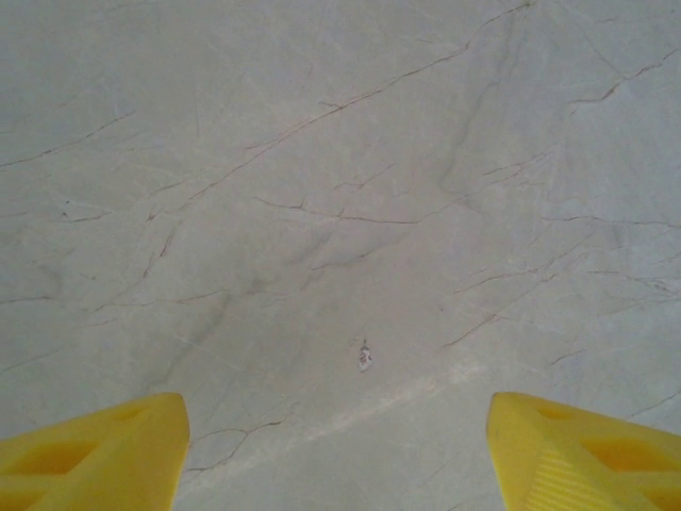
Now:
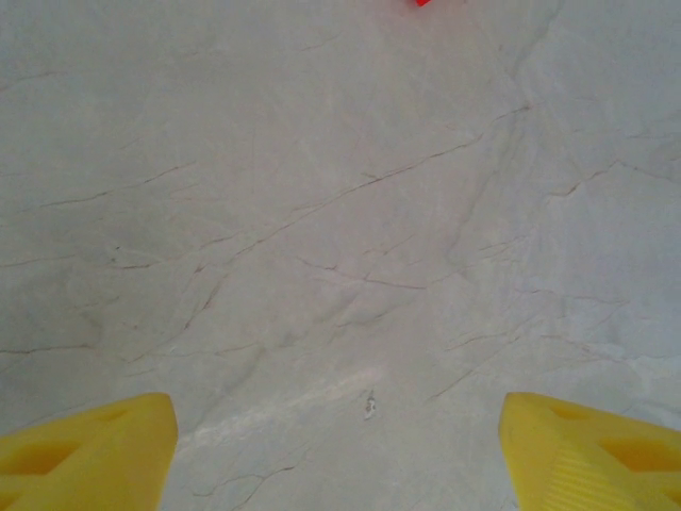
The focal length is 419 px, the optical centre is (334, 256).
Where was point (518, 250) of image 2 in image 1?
[540, 171]
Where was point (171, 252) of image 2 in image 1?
[121, 202]
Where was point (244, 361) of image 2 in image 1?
[210, 309]
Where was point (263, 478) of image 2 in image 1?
[247, 433]
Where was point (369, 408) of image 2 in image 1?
[364, 359]
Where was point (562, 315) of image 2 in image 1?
[616, 246]
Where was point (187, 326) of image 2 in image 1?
[145, 275]
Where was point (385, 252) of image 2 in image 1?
[361, 185]
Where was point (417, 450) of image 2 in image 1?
[433, 408]
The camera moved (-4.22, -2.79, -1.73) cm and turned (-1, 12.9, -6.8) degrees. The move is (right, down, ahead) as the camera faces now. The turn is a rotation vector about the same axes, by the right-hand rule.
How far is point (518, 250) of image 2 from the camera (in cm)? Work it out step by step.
Match in image 1: (540, 171)
Lens distortion: small
With the camera's turn undone = (540, 171) rotated by (1, -12.9, 6.8) degrees = (442, 188)
Parallax in x = 442 − 518 = -76 px
Pixels from centre = 442 − 334 = 108 px
Depth = (focal length × move right − pixels from centre × move ahead) ÷ parallax = (419 × (-4.22) − 108 × (-1.73)) ÷ (-76) = (-1768.18 − (-186.84)) ÷ (-76) = -1581.34 ÷ (-76) = 20.8 cm
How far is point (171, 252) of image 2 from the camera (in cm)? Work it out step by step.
Match in image 1: (121, 202)
Lens distortion: small
With the camera's turn undone = (121, 202) rotated by (1, -12.9, 6.8) degrees = (-6, 150)
Parallax in x = -6 − 171 = -177 px
Pixels from centre = -6 − 334 = -340 px
Depth = (focal length × move right − pixels from centre × move ahead) ÷ parallax = (419 × (-4.22) − (-340) × (-1.73)) ÷ (-177) = (-1768.18 − 588.2) ÷ (-177) = -2356.38 ÷ (-177) = 13.3 cm
